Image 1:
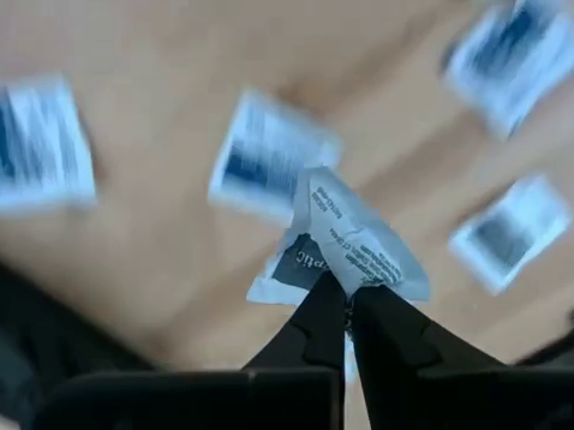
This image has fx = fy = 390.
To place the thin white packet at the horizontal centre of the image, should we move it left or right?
Left
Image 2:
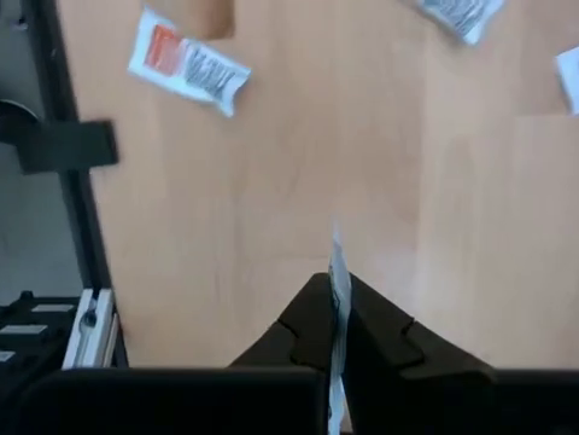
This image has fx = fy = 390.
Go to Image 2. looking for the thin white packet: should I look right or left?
Left
